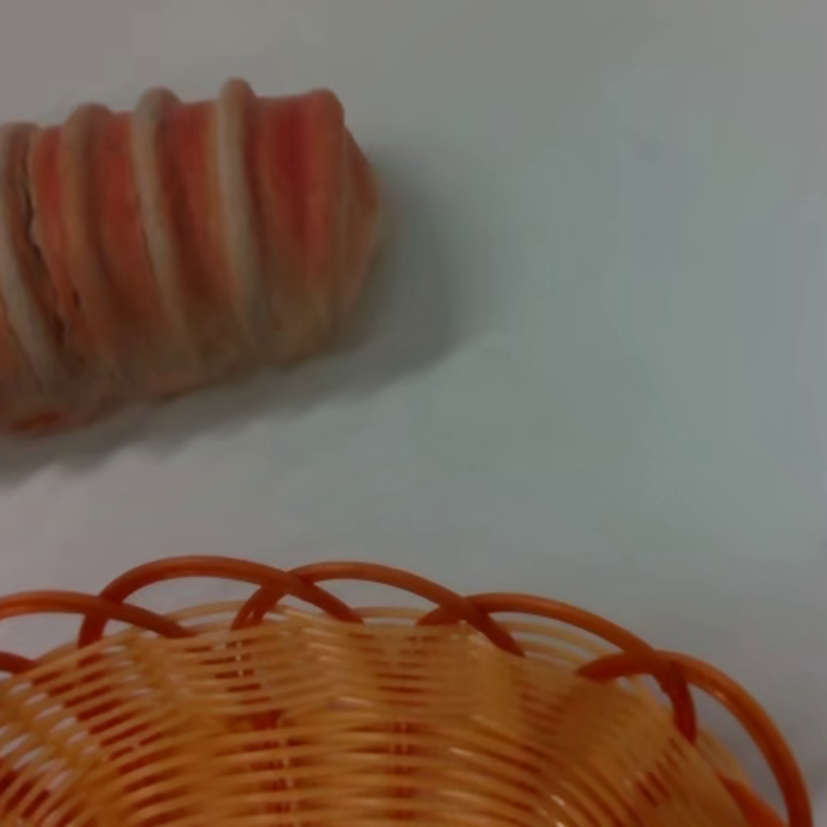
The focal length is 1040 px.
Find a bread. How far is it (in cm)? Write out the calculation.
Position in the image: (149, 242)
Endpoints: (113, 111), (175, 394)
Apparent span = √((175 - 113)² + (394 - 111)²) = 290 px
Physical span ≈ 6.0 cm
Distance = focal length · physical span / apparent span = 1040 · 6.0 / 290 = 21.5 cm
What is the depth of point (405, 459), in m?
0.228
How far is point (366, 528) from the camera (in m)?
0.224
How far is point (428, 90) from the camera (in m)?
0.256
